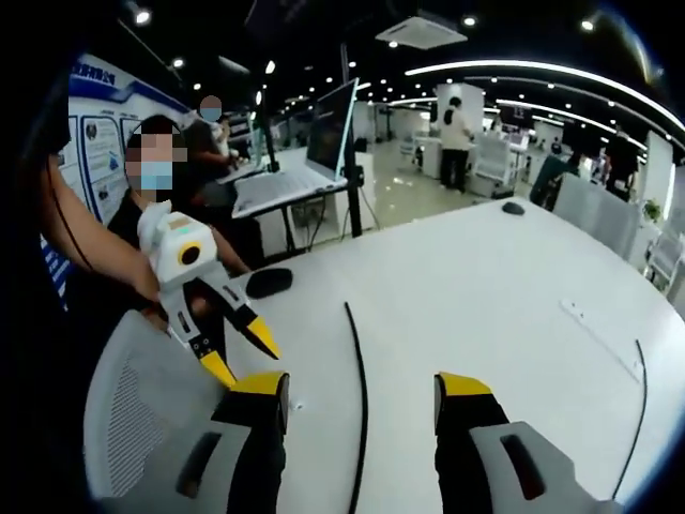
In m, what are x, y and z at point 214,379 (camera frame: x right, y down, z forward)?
(-0.207, 0.170, 0.264)

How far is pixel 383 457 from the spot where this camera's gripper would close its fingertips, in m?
0.158

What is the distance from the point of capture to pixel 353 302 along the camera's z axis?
0.387 meters

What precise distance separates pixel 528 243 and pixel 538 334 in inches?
13.56

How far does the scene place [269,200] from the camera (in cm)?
44.6

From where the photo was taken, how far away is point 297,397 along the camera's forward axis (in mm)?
249

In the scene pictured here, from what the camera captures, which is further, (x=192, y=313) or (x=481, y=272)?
(x=481, y=272)

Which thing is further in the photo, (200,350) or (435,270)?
(435,270)

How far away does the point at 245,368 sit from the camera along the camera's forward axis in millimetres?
283

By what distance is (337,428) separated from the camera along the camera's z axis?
21.4 cm

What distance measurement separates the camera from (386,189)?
136.40 inches

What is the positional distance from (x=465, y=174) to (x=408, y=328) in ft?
11.471

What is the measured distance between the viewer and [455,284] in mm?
400

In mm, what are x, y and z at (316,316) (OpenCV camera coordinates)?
(-60, 83, 365)

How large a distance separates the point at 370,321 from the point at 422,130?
5.657 m

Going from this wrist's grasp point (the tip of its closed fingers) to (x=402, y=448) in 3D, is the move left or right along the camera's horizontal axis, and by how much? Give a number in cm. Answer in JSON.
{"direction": "right", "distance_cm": 5.2}

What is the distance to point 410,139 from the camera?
403.3cm

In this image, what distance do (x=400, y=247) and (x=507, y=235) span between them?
1.126ft

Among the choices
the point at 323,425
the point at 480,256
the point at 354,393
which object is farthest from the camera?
the point at 480,256

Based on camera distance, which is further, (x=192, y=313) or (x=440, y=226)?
(x=440, y=226)

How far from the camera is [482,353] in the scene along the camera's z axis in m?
0.272

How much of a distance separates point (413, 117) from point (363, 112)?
122.5 cm

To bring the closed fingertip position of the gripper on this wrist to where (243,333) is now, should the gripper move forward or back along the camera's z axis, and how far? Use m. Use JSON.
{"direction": "forward", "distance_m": 0.095}

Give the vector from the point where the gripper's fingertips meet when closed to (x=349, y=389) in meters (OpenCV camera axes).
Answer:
(-0.008, 0.094, 0.132)

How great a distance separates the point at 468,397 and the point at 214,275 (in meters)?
0.257

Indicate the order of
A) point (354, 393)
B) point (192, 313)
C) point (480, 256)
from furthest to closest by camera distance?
point (480, 256) → point (354, 393) → point (192, 313)

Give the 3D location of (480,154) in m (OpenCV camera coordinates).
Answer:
(1.588, -1.391, 2.254)
